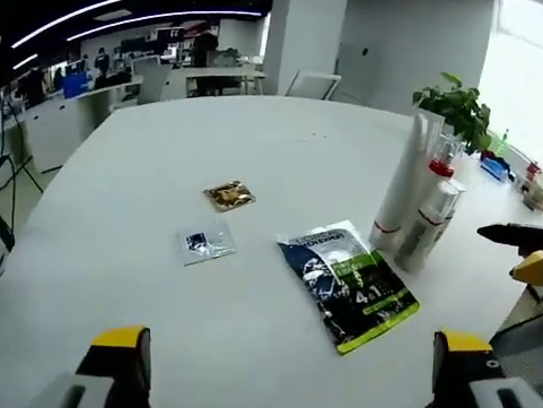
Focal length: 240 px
Query: The spot at pixel [292, 66] is how far from the camera? No need to be exact.
Result: 250 cm
Query: how far away is the spot at pixel [392, 155] from the camera in this shot
No need to be exact.
Result: 61 cm
Query: Measure how far the spot at pixel [137, 314] and the spot at pixel [392, 155] are from each other. No need to be exact.
Result: 69 cm
Query: What's the camera's distance to the spot at pixel [230, 38]? No need to be exact.
Result: 418 cm
Query: Tell me how far into the scene the spot at pixel [400, 150] sits, measured from the camera. No need to be exact.
Result: 66 cm
Query: Which object, the spot at pixel [248, 144] or the spot at pixel [137, 314], has more distance to the camera?
Result: the spot at pixel [248, 144]
Query: Say the depth of the spot at pixel [131, 103]. No need to be exact.
Result: 189 cm
